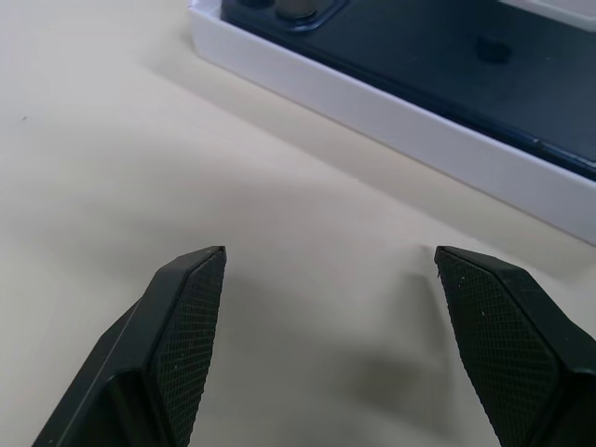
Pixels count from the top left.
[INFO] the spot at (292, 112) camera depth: 5.3in
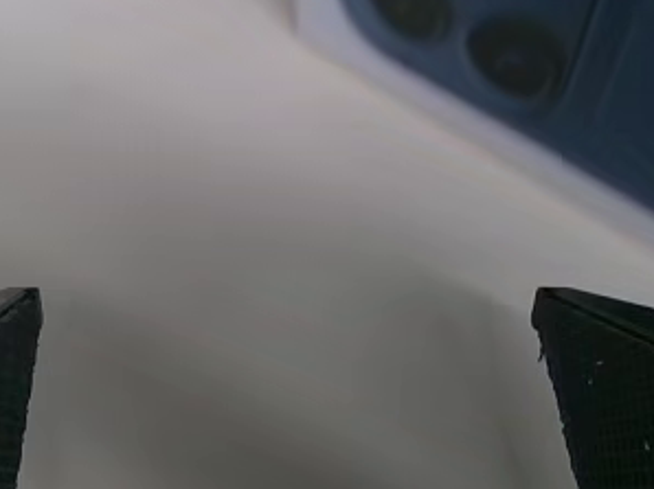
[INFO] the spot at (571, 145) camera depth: 5.1in
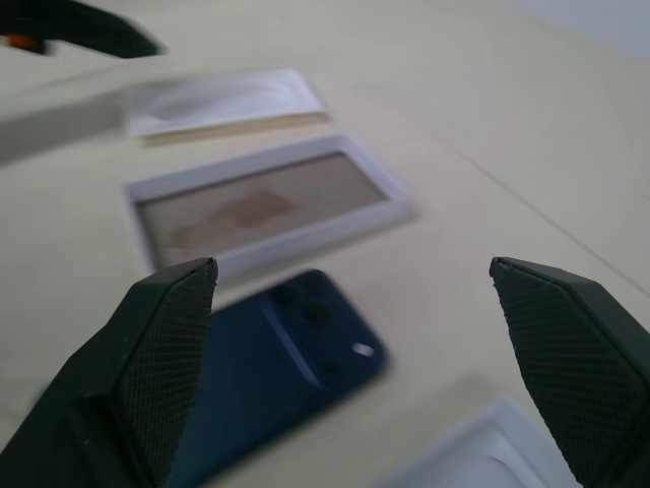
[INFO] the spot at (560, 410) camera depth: 2.9in
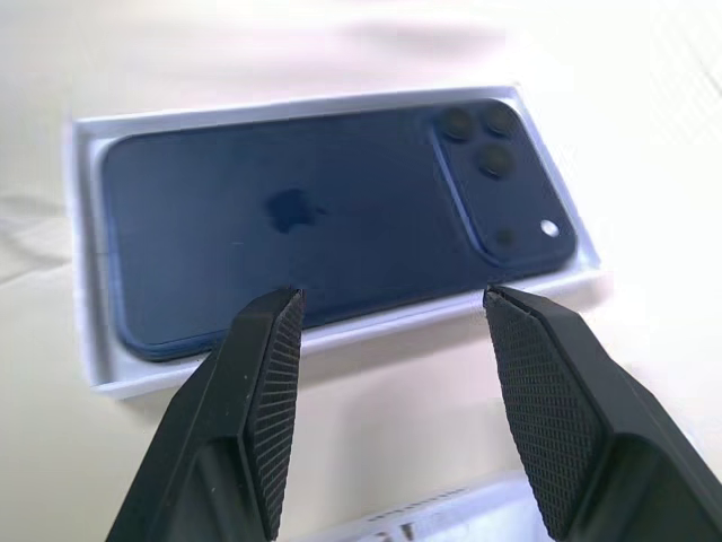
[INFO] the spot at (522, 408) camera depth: 3.2in
